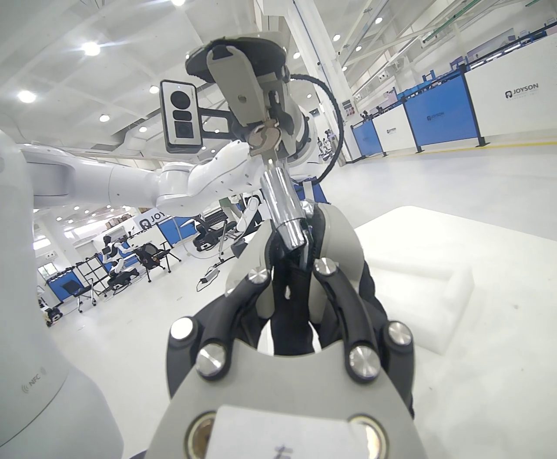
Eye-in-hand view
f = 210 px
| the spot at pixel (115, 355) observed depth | 2.22 meters |
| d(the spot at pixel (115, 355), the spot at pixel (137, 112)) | 5.30 meters |
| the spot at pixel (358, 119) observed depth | 5.65 meters |
